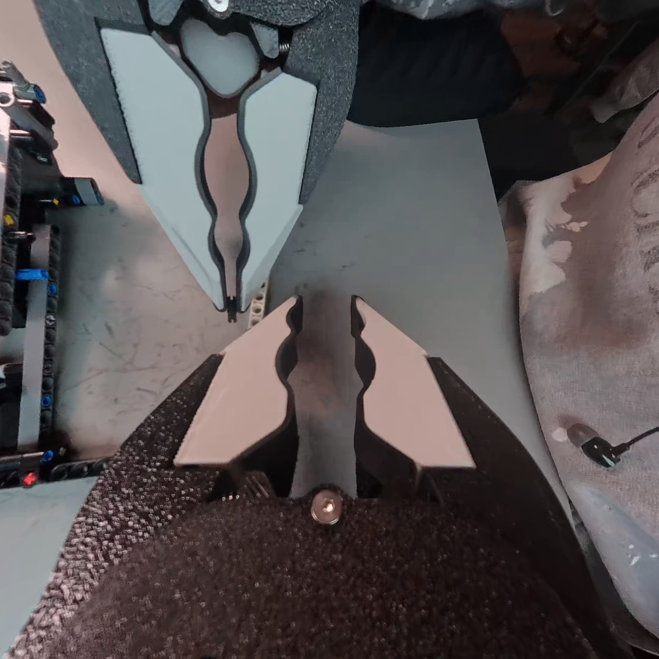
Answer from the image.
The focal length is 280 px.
For my depth test, please say which of the partly built lego assembly at (32, 285) and point (496, 393) is the farther object. Tell me briefly. -> point (496, 393)
What depth does the camera see point (330, 91) at? Tell me briefly. -> 4.0 inches, roughly.
Now find how far the grey table at (392, 214) is from the small black pin at (231, 313). Tell me briefly. -> Looks like 5.3 inches.
Who is nearer to the camera, the grey table at (392, 214) or the small black pin at (231, 313)? Answer in a sentence. -> The small black pin sits closer.
For the log: distance between point (502, 410) and the partly built lego assembly at (32, 285)? Tell me briefly. -> Just about 10.5 inches.
How much distance separates the camera from point (502, 410)? Tell me briefly. -> 6.7 inches or so.
Looking at this photo, what's the depth of point (255, 544)? Tell me briefly. -> Around 1.8 inches.
